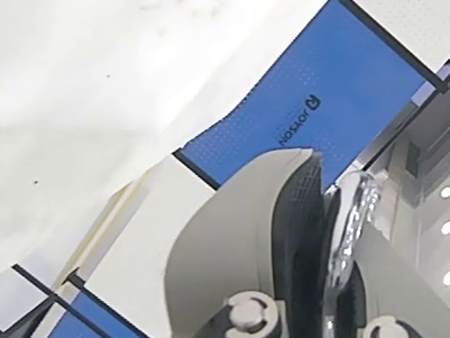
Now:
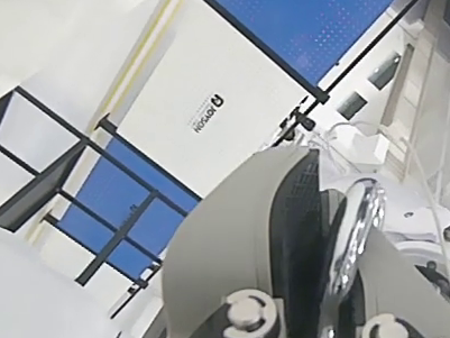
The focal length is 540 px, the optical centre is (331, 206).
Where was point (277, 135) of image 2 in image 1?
hidden
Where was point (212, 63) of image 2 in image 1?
[185, 216]
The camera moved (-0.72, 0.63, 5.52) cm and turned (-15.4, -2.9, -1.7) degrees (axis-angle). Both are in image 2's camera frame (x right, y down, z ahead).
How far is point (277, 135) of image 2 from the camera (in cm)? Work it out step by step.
Match in image 1: hidden, so can't triangulate
Depth by eye: about 418.5 cm
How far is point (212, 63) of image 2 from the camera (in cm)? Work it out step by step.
Match in image 1: (185, 216)
Lens distortion: small
With the camera's turn undone = (185, 216) rotated by (15.4, 2.9, 1.7) degrees = (212, 65)
Shift in y = 65 - 63 = 2 px, too small to triangulate
Depth by eye: about 395.6 cm
